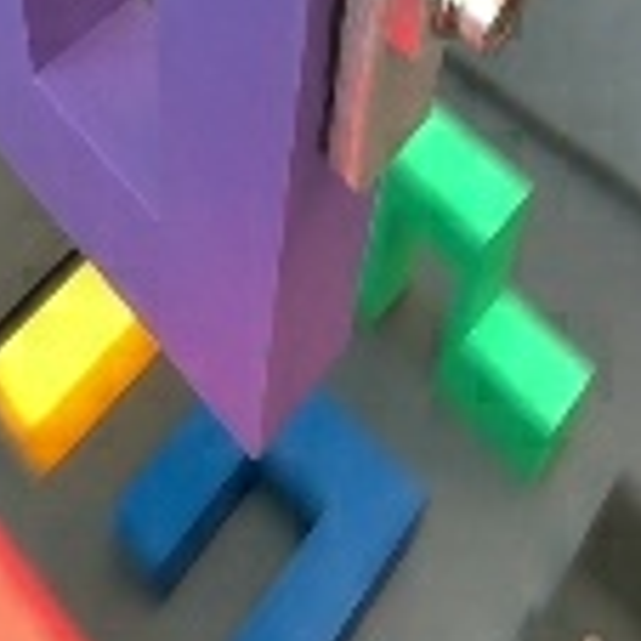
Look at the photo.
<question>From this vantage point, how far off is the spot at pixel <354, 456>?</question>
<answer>Around 41.1 cm</answer>
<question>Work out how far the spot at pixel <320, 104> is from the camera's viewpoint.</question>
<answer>Around 14.1 cm</answer>
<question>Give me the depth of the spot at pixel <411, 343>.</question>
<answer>Around 47.7 cm</answer>
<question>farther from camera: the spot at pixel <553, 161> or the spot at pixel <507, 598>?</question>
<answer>The spot at pixel <553, 161></answer>
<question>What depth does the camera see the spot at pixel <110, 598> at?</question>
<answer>Around 40.5 cm</answer>
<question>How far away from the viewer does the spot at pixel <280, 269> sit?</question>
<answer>Around 16.1 cm</answer>
